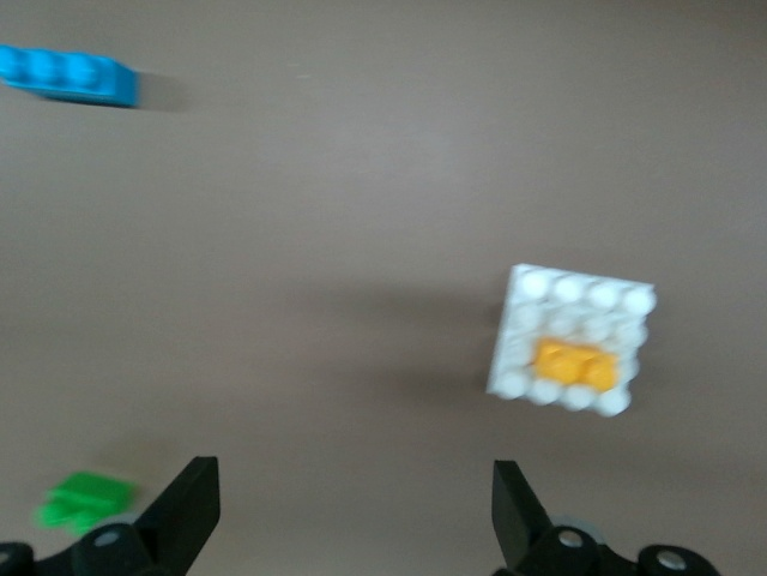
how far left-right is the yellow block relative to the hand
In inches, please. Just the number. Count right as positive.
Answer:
6.5
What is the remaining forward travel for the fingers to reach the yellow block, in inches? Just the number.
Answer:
9.7
